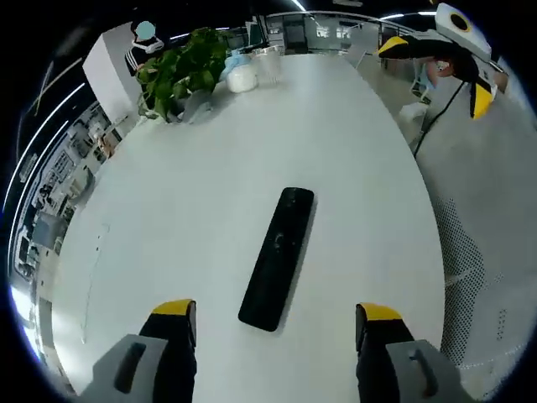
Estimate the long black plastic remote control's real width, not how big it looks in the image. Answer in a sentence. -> The real-world width of the long black plastic remote control is close to 3.7 cm.
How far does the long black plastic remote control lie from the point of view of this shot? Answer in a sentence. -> The long black plastic remote control appears at a camera distance of 14.2 cm.
